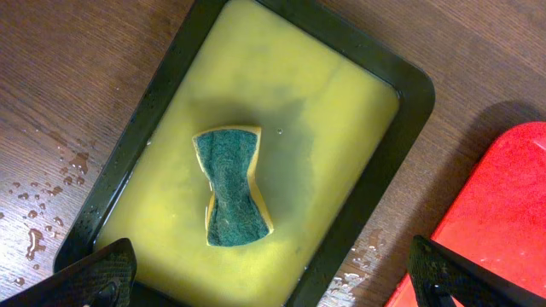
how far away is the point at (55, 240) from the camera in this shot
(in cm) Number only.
23.3
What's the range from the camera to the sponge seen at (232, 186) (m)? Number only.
0.212
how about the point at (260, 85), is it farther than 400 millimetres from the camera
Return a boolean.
false
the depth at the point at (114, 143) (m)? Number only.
0.231
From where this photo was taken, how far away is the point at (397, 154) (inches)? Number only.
8.5
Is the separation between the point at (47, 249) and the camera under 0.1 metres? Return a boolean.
false
